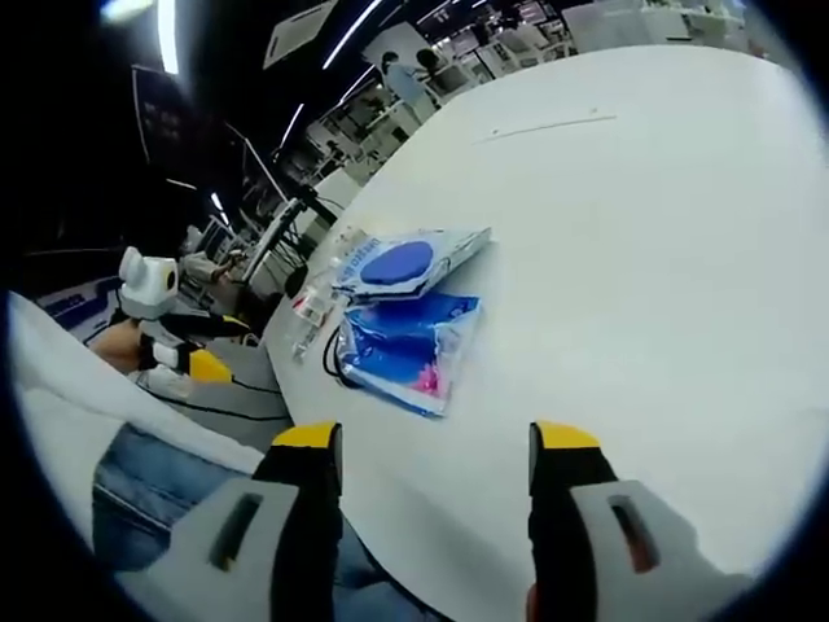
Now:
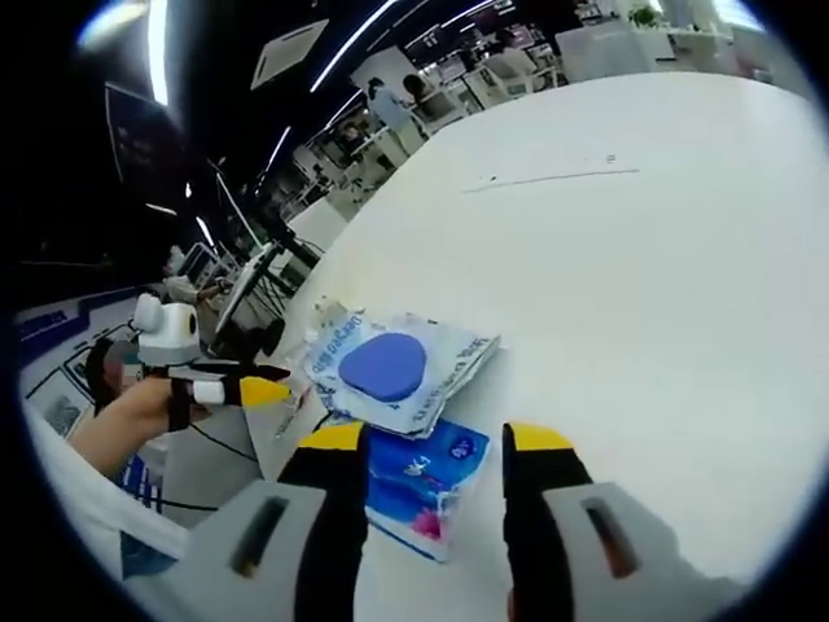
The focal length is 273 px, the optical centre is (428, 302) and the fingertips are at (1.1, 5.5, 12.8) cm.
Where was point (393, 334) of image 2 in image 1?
[407, 244]
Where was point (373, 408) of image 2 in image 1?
[386, 288]
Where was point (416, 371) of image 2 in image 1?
[424, 261]
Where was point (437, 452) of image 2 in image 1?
[438, 316]
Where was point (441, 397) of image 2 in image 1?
[441, 266]
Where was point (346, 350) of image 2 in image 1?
[366, 262]
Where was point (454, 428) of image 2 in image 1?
[453, 299]
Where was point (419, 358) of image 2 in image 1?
[427, 253]
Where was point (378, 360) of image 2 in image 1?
[394, 260]
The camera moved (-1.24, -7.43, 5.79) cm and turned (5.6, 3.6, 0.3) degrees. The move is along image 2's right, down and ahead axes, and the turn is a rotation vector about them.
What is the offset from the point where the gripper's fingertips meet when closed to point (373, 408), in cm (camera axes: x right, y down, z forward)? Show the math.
In image 1: (386, 288)
Lens distortion: too large to triangulate
Estimated depth: about 20.3 cm
Right of the camera: about -4.4 cm
Down from the camera: about 8.5 cm
From the fingertips = (right, down, depth) - fingertips = (-4.4, 8.5, 20.3) - (1.1, 5.5, 12.8) = (-5.5, 3.0, 7.5) cm
Between the fingers? no
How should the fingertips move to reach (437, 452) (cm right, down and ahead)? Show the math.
In image 1: (438, 316)
Lens distortion: too large to triangulate
Estimated depth: about 18.0 cm
Right of the camera: about 0.6 cm
Down from the camera: about 11.1 cm
From the fingertips = (right, down, depth) - fingertips = (0.6, 11.1, 18.0) - (1.1, 5.5, 12.8) = (-0.5, 5.6, 5.2) cm
Between the fingers? no
